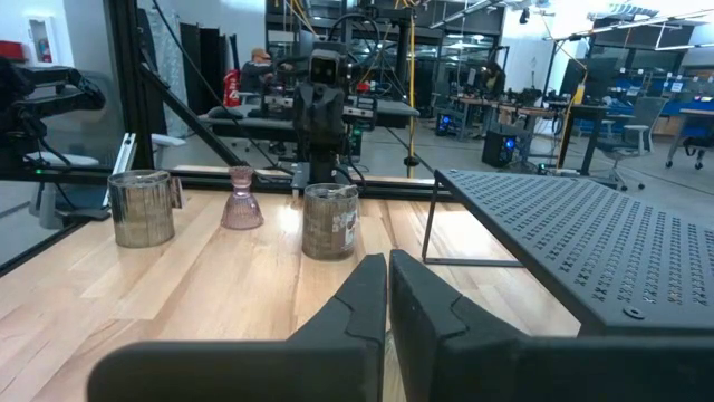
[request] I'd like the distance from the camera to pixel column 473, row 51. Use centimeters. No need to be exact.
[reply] Roughly 419 cm.
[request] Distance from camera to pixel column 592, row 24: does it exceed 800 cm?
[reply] No.
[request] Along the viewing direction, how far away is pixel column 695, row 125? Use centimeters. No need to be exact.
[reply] Roughly 401 cm.
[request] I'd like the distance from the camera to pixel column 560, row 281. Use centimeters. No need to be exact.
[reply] Roughly 22 cm.
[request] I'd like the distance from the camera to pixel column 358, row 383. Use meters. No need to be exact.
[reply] Roughly 0.04 m.
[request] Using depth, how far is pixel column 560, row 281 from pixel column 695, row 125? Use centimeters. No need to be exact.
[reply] Roughly 536 cm.
